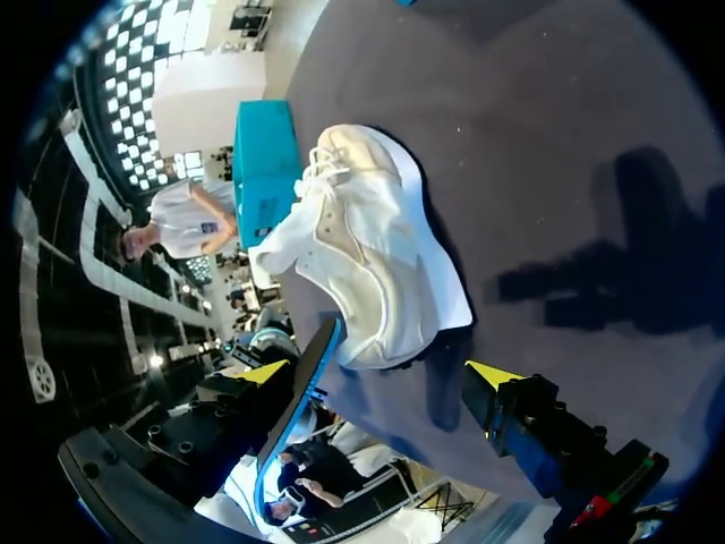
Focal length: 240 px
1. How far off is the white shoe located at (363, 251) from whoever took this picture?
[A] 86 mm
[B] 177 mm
[B]
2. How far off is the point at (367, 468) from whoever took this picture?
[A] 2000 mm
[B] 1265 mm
[B]
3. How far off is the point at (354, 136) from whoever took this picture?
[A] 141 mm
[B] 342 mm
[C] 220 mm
[C]
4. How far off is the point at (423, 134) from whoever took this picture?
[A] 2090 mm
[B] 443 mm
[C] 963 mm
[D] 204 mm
[D]
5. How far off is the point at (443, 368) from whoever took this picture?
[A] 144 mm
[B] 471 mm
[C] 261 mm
[C]
